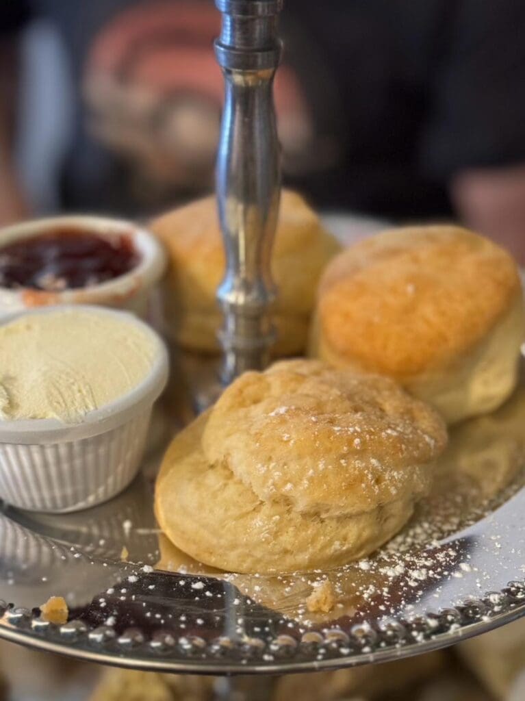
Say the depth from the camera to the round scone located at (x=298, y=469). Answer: Roughly 0.288 meters
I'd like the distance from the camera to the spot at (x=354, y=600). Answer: Roughly 0.283 meters
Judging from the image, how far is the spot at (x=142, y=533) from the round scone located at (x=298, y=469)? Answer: Roughly 0.049 meters
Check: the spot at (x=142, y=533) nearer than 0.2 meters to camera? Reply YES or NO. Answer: NO
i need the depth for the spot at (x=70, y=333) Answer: Roughly 0.326 meters
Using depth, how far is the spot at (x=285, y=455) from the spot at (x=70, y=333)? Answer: Roughly 0.074 meters
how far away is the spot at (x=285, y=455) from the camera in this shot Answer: Roughly 0.290 meters
